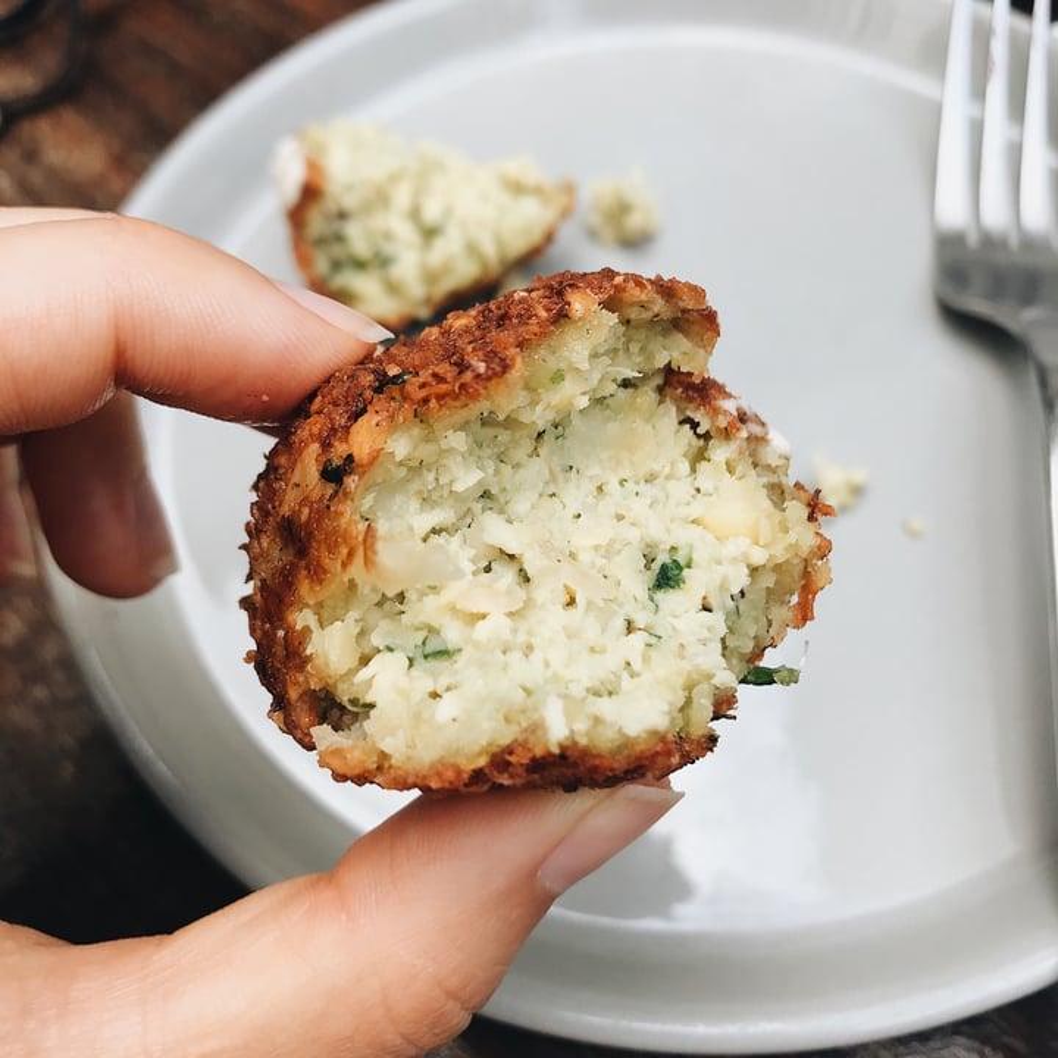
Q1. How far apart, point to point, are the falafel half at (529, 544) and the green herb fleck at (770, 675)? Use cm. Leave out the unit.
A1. 2.6

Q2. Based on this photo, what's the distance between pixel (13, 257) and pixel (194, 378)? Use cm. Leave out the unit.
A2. 2.2

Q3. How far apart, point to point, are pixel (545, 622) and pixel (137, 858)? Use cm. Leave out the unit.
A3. 8.3

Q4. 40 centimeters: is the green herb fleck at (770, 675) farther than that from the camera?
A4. nope

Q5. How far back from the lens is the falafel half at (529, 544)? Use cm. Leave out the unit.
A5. 15.5

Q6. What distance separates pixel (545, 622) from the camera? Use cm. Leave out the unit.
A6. 15.1

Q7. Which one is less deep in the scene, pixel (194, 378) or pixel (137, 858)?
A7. pixel (194, 378)

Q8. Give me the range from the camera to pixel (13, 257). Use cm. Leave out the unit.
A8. 16.2

